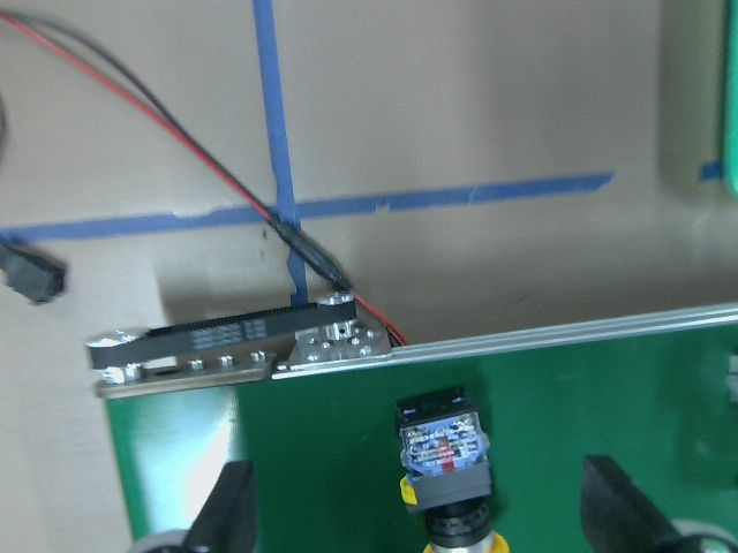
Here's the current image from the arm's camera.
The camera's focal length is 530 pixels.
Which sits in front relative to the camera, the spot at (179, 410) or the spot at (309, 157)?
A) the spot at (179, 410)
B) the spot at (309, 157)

A

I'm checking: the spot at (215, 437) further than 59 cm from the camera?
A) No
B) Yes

A

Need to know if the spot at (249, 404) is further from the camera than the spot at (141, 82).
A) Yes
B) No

B

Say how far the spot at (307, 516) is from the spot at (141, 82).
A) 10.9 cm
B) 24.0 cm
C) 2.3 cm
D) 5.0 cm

B

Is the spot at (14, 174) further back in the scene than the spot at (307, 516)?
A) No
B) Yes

B

